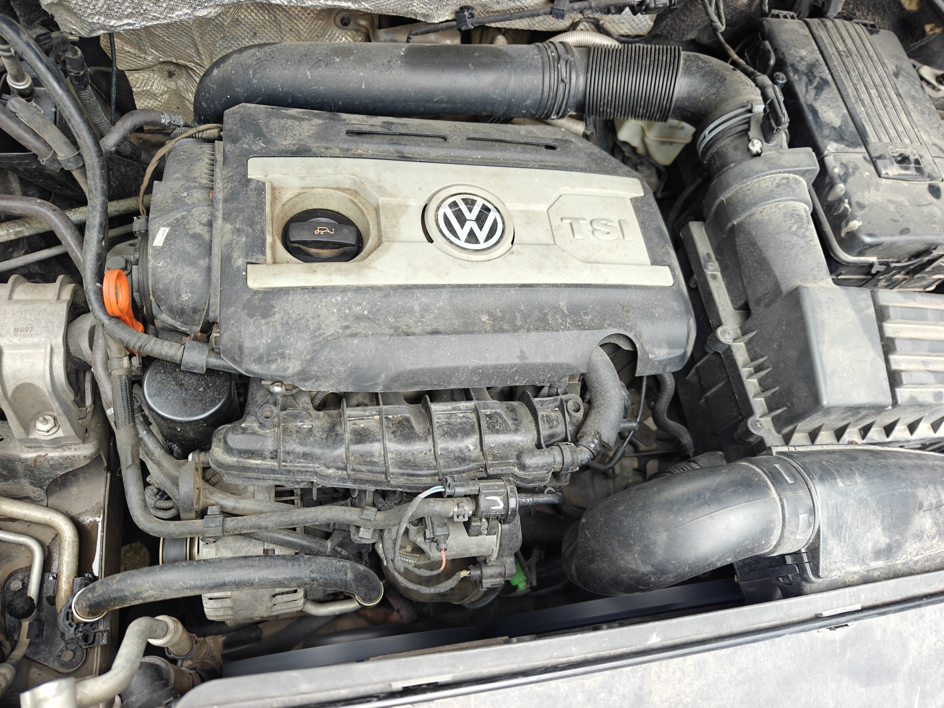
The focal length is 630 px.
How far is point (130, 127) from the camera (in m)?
0.604
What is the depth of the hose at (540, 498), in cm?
60.9
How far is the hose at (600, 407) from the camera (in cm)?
60.2
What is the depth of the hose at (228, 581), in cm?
52.1
